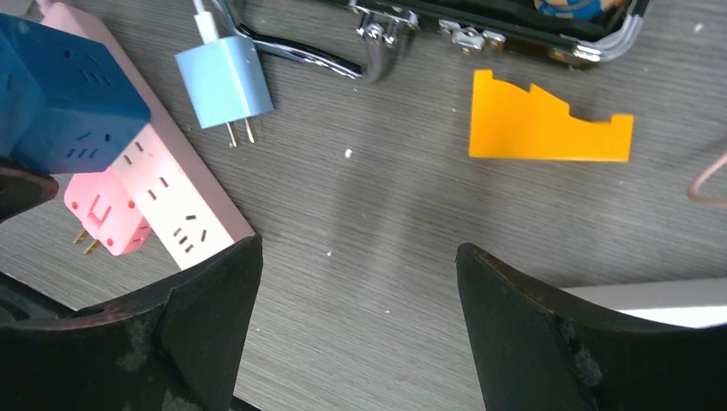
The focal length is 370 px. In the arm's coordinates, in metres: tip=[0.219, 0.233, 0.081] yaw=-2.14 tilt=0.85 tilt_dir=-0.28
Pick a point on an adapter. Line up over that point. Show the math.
Adapter: at (74, 109)
Where the gripper would land: (397, 226)
Gap right in the picture ≈ -0.146 m
Gap up in the picture ≈ 0.062 m
Picture right, in the arm's axes = (cos(yaw), sin(yaw)) = (cos(-2.14), sin(-2.14)) = (-0.539, -0.842)
Picture up, in the arm's axes = (-sin(yaw), cos(yaw)) = (0.842, -0.539)
Move = gap right · picture right + gap up · picture up = -0.146 · (-0.539, -0.842) + 0.062 · (0.842, -0.539) = (0.131, 0.090) m
Target = tip + move = (0.219, 0.233) + (0.131, 0.090) = (0.350, 0.323) m
Length of the move = √(0.131² + 0.090²) = 0.159 m
Lined up already (within 0.02 m)? 0.159 ≥ 0.02, so no
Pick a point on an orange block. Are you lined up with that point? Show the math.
Orange block: at (523, 128)
Where the gripper would land: (397, 226)
Gap right in the picture ≈ 0.063 m
Gap up in the picture ≈ 0.050 m
Picture right, in the arm's axes = (cos(yaw), sin(yaw)) = (cos(-2.14), sin(-2.14)) = (-0.539, -0.842)
Picture up, in the arm's axes = (-sin(yaw), cos(yaw)) = (0.842, -0.539)
Move = gap right · picture right + gap up · picture up = 0.063 · (-0.539, -0.842) + 0.050 · (0.842, -0.539) = (0.008, -0.080) m
Target = tip + move = (0.219, 0.233) + (0.008, -0.080) = (0.227, 0.153) m
Length of the move = √(0.008² + (-0.080)²) = 0.080 m
Lined up (within 0.02 m)? 0.080 ≥ 0.02, so no
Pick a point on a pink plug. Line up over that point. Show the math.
Pink plug: at (97, 200)
Where the gripper would land: (397, 226)
Gap right in the picture ≈ -0.212 m
Gap up in the picture ≈ 0.012 m
Picture right, in the arm's axes = (cos(yaw), sin(yaw)) = (cos(-2.14), sin(-2.14)) = (-0.539, -0.842)
Picture up, in the arm's axes = (-sin(yaw), cos(yaw)) = (0.842, -0.539)
Move = gap right · picture right + gap up · picture up = -0.212 · (-0.539, -0.842) + 0.012 · (0.842, -0.539) = (0.124, 0.172) m
Target = tip + move = (0.219, 0.233) + (0.124, 0.172) = (0.343, 0.405) m
Length of the move = √(0.124² + 0.172²) = 0.212 m
Lined up already (within 0.02 m)? 0.212 ≥ 0.02, so no
